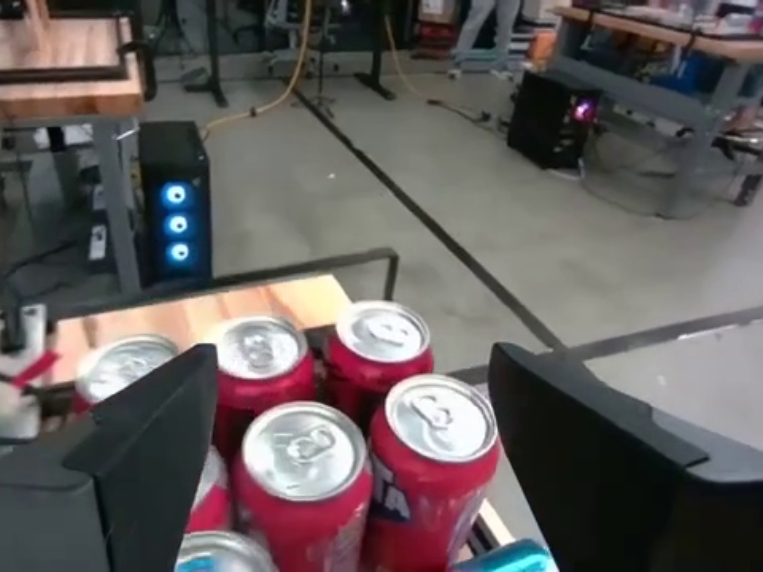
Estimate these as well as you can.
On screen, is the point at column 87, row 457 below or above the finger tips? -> Below.
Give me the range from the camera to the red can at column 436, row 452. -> ~0.238 m.
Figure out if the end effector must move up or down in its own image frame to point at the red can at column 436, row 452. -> Down.
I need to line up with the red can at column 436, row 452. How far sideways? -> 0.046 m right.
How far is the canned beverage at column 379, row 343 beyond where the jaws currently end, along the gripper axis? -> ~0.170 m.
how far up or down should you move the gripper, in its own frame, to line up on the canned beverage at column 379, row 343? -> 0.079 m down.
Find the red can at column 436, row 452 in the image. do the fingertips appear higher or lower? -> Higher.
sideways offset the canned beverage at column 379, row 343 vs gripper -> 0.027 m right.
